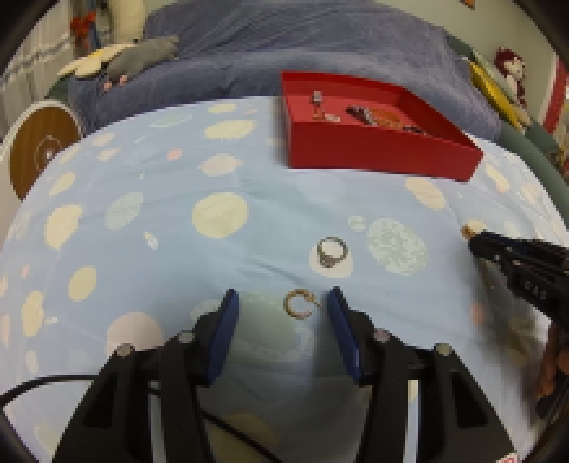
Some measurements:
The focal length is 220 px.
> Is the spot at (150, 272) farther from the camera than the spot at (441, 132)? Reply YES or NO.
NO
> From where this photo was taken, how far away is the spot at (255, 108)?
roughly 29.8 cm
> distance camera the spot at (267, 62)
roughly 63.7 cm
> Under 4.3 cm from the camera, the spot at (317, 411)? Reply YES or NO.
NO
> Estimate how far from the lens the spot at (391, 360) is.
roughly 6.0 cm
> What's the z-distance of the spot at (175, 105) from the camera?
roughly 68.4 cm
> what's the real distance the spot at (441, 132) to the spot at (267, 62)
roughly 68.0 cm
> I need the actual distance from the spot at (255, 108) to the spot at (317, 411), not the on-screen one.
roughly 35.7 cm
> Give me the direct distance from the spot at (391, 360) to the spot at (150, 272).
roughly 14.7 cm
